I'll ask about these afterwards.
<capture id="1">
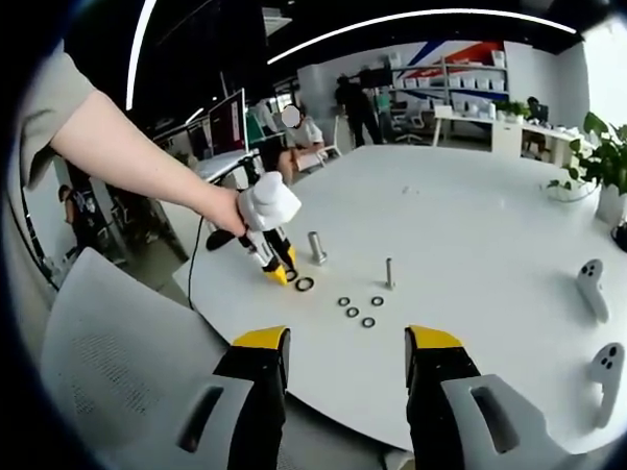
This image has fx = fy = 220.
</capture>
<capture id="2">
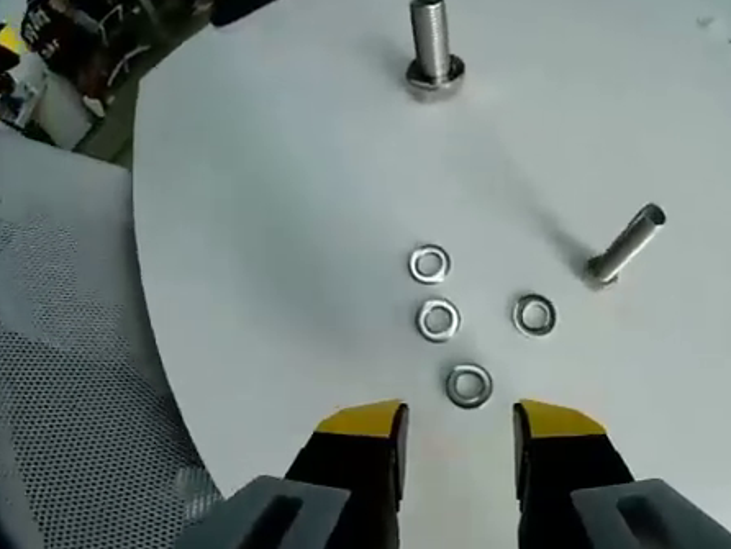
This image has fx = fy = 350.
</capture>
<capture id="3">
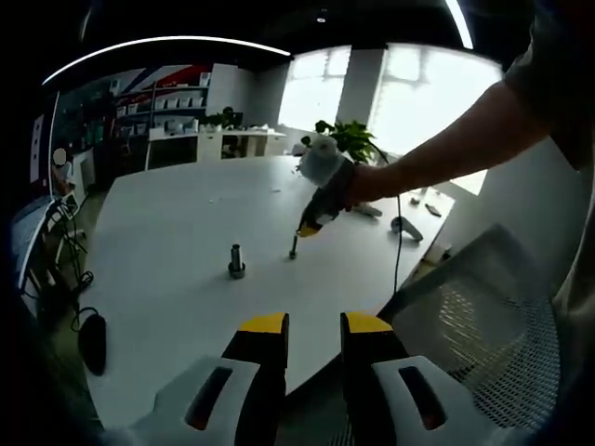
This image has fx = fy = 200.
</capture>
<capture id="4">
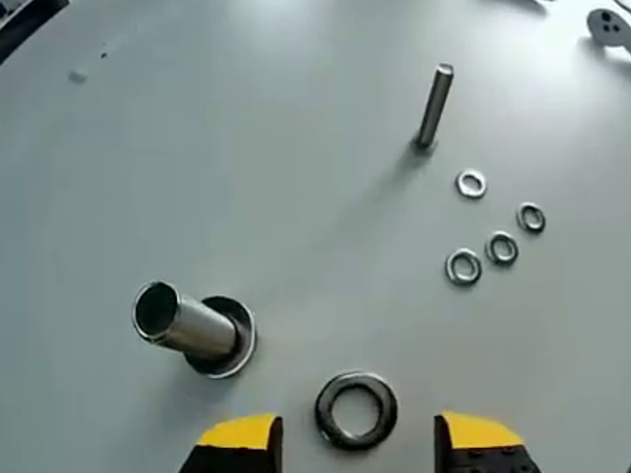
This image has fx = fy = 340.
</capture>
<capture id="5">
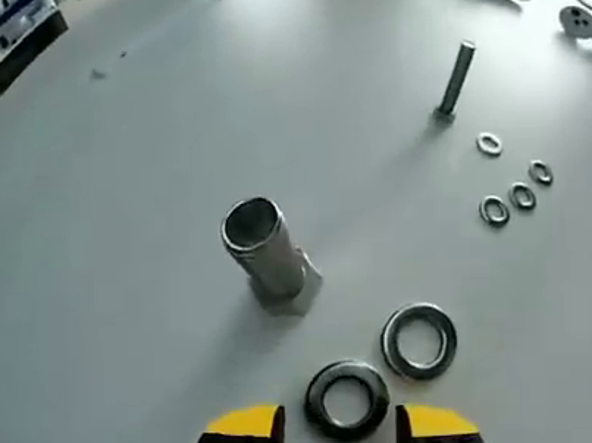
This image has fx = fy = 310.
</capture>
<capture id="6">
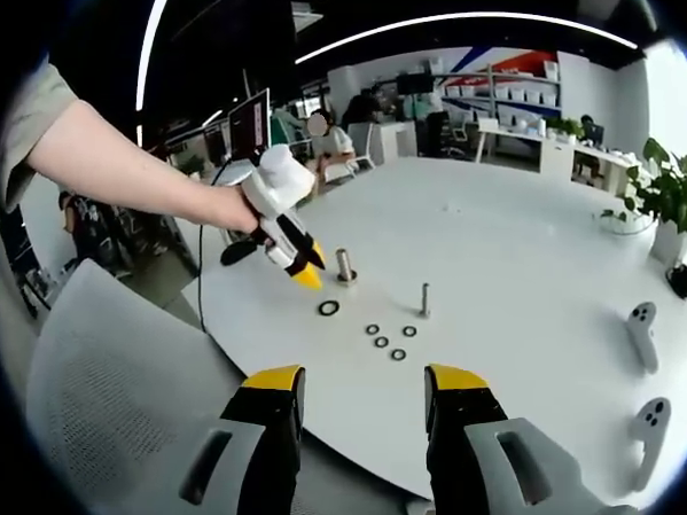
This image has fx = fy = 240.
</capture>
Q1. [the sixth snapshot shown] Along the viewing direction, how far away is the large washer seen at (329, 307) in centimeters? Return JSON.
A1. {"result_cm": 38.3}

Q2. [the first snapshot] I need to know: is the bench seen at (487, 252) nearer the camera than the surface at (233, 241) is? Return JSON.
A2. {"result": true}

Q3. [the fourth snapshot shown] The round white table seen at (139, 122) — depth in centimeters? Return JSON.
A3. {"result_cm": 22.2}

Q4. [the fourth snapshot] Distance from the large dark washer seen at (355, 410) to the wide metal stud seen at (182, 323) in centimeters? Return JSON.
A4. {"result_cm": 8.3}

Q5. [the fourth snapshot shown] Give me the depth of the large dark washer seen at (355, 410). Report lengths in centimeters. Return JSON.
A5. {"result_cm": 13.0}

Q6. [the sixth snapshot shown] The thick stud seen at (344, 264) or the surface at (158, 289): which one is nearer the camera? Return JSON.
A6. {"result": "thick stud seen at (344, 264)"}

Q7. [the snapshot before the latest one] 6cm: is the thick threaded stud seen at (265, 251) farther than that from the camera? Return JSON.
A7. {"result": true}

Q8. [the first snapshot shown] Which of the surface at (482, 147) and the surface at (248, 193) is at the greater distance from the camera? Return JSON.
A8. {"result": "surface at (482, 147)"}

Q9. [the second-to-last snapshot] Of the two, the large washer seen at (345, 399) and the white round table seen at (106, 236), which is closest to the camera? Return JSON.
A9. {"result": "large washer"}

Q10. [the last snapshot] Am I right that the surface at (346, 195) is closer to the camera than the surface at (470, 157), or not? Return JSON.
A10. {"result": true}

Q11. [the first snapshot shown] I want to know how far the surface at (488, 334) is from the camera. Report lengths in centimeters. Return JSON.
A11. {"result_cm": 20.4}

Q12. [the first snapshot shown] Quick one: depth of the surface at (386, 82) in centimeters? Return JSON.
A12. {"result_cm": 315.5}

